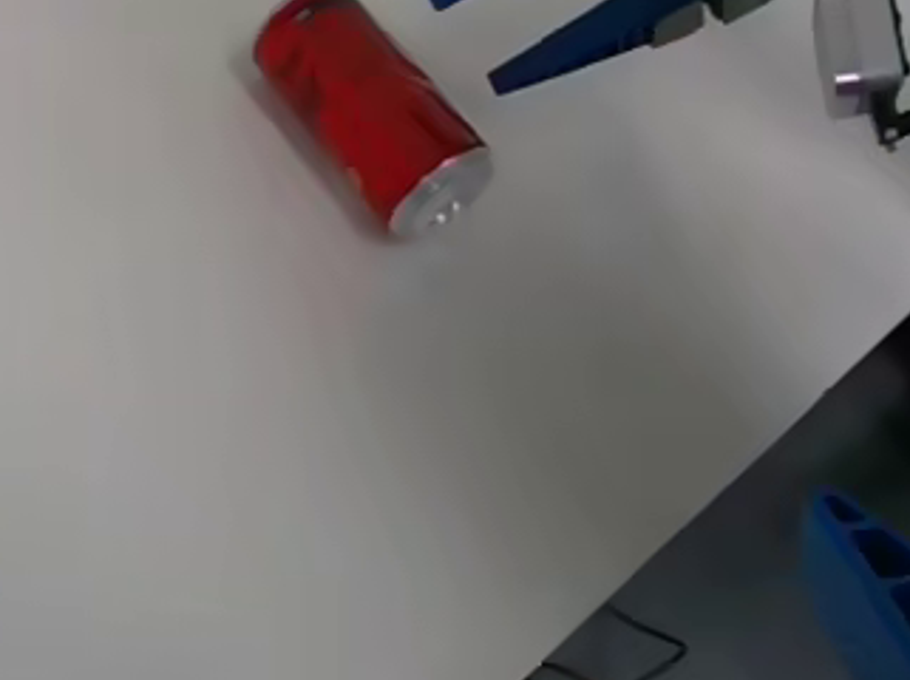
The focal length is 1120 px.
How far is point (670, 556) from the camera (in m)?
1.388
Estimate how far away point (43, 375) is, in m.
0.376
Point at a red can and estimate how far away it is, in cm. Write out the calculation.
Pixel: (392, 134)
Endpoints: (278, 7), (458, 211)
Span in the image = sqrt((458 - 278)^2 + (211 - 7)^2) = 272 px
True span: about 11.3 cm
Distance = focal length * true span / span in the image = 1120 * 11.3 / 272 = 46.5 cm
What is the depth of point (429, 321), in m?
0.448
